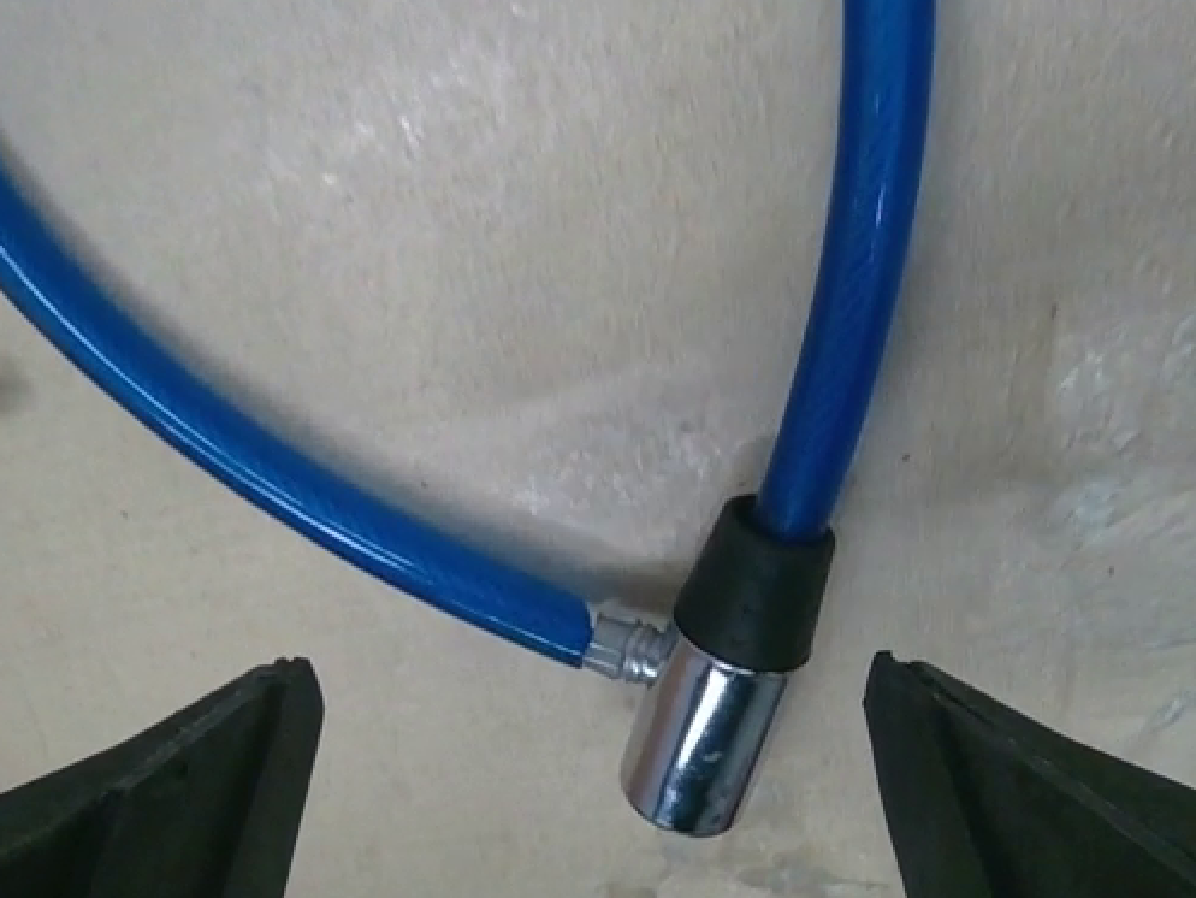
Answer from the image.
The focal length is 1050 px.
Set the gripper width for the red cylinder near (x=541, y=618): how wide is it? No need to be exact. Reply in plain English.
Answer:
I can't tell, because I don't see any red cylinder.
From this vantage point, how far off is the cylinder near (x=706, y=733)? No need to be exact. Reply in plain English.
Answer:
It's 7 inches away.
